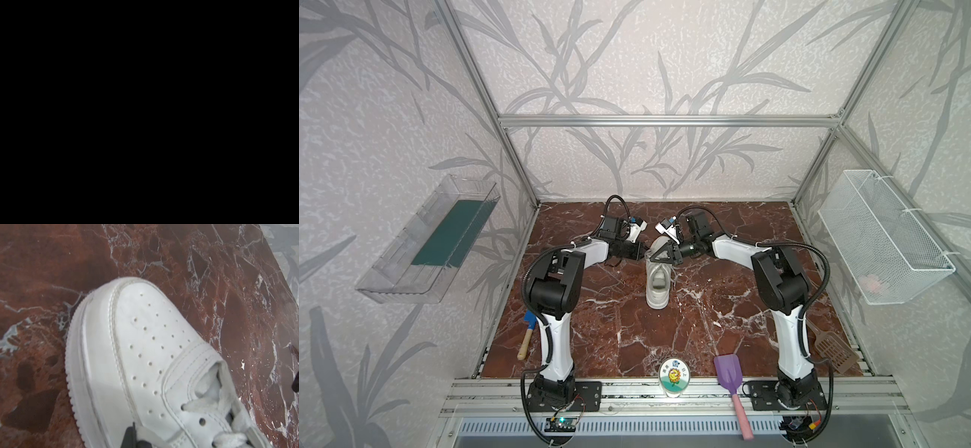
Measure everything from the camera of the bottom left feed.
**Question:** I wonder if point x=268, y=427 is further away from the camera than point x=104, y=399.
**Answer:** Yes.

**Question:** I wonder if point x=94, y=381 is further away from the camera than point x=130, y=438.
**Answer:** Yes.

**Question:** I wonder if point x=284, y=340 is further away from the camera than point x=241, y=408.
**Answer:** Yes.

**Question:** how far away is point x=267, y=321 from the camera in this shot
**Answer:** Roughly 0.376 meters.

**Question:** Straight-line distance, point x=268, y=427 to point x=104, y=399?
**Answer:** roughly 0.282 meters

**Question:** How far do you reckon point x=241, y=408 is from point x=94, y=381?
**Answer:** approx 0.090 meters

